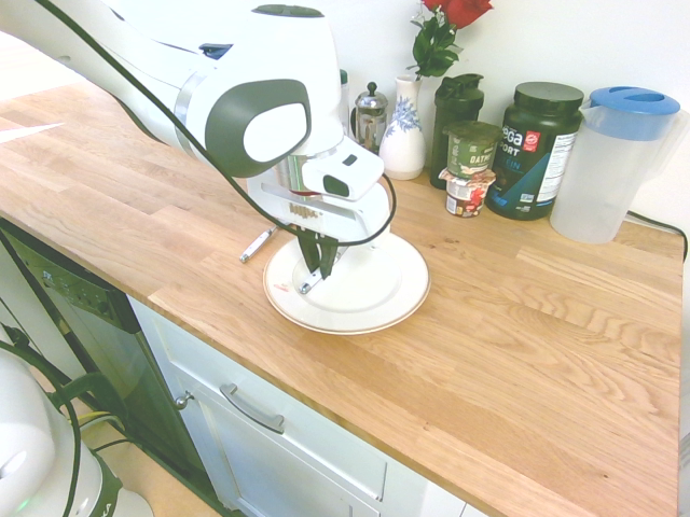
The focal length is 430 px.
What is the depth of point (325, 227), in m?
0.536
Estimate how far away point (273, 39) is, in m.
0.372
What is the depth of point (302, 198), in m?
0.530
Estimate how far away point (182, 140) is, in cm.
39.0
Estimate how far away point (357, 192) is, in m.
0.454
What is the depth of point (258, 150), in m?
0.371
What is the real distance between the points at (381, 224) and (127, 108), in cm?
28.7
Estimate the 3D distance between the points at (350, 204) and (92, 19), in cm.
28.0
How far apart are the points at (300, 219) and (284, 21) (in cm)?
23.9
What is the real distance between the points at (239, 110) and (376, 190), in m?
0.190
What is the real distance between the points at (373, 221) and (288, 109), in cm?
16.3
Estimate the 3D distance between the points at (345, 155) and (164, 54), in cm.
20.2
